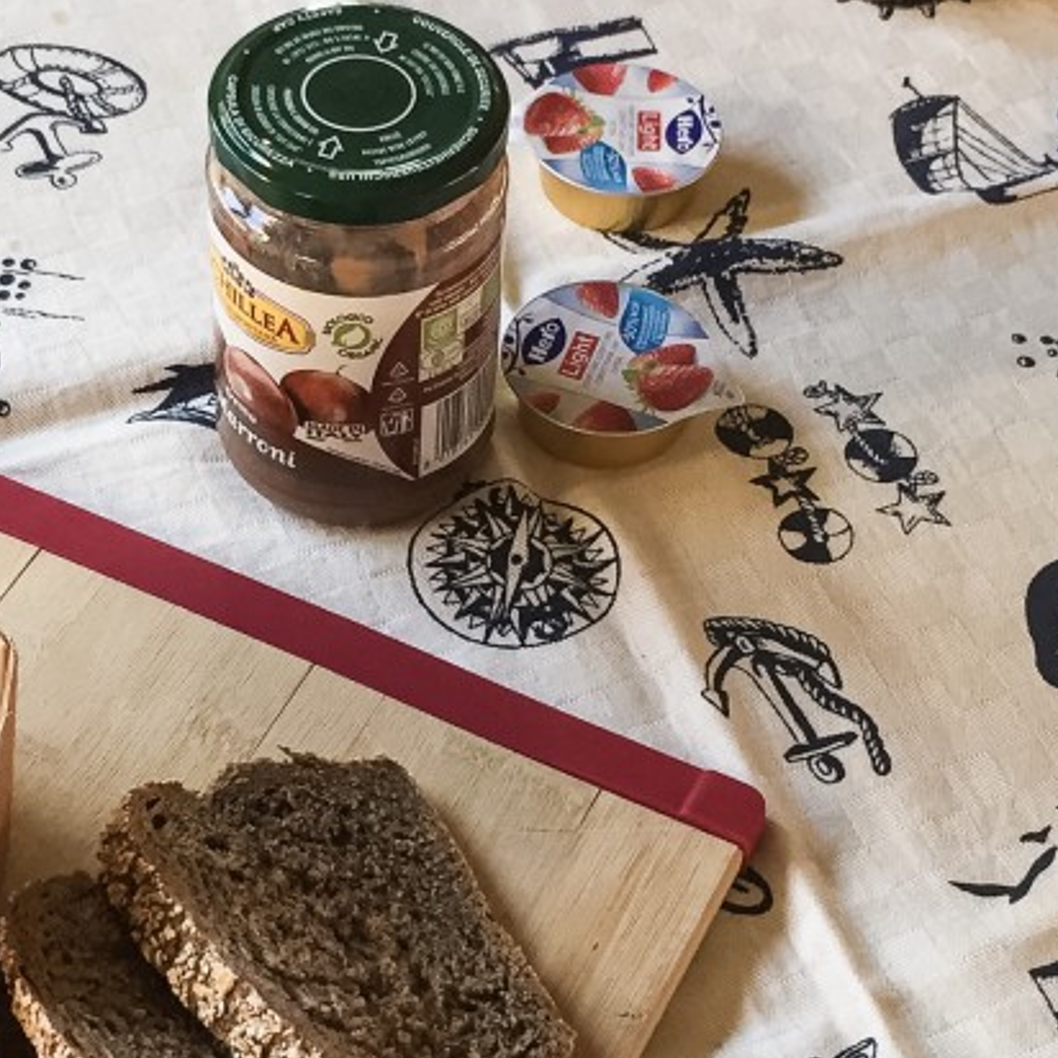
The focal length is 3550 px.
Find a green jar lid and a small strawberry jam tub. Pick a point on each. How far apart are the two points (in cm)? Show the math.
Green jar lid: pixel (358, 114), depth ≈ 73.8 cm
Small strawberry jam tub: pixel (607, 371), depth ≈ 82.9 cm
Offset in the image plane ≈ 7.4 cm
Depth offset = 82.9 − 73.8 = 9.1 cm
Total distance = √(offset in the image plane² + depth offset²) = √(7.4² + 9.1²) = 11.7 cm
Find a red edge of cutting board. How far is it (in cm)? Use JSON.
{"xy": [324, 640], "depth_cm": 79.1}
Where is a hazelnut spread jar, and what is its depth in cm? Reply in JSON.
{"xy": [355, 258], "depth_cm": 74.6}
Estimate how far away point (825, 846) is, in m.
0.767
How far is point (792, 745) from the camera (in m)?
0.785
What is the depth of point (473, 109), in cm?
73.9
